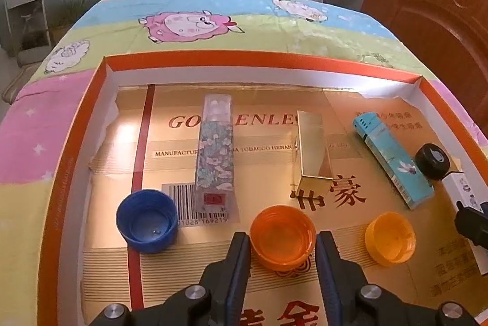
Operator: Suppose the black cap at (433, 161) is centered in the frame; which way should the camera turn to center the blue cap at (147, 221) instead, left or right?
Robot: left
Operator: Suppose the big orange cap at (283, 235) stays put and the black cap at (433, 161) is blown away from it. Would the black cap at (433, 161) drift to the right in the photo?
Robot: yes
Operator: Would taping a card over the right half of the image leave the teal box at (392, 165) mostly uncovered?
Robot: no
